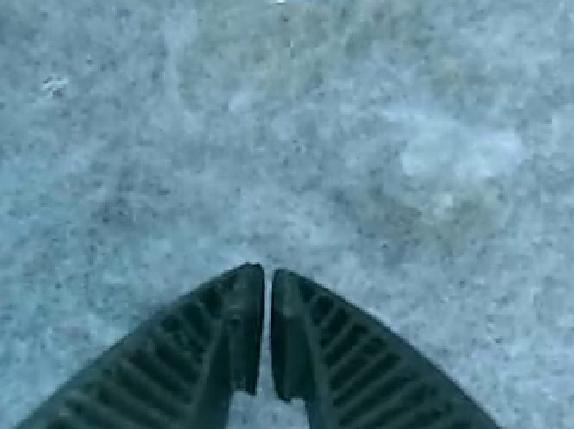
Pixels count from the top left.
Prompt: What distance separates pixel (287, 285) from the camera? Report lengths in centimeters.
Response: 12.2 centimeters.

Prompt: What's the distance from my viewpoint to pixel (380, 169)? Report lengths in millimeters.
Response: 136 millimeters.

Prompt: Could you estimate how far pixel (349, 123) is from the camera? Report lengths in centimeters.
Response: 13.8 centimeters.

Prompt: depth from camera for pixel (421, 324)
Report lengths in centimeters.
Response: 13.4 centimeters.

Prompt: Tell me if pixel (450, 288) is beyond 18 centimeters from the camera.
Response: No.

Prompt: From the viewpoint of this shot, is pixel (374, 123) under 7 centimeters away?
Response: No.

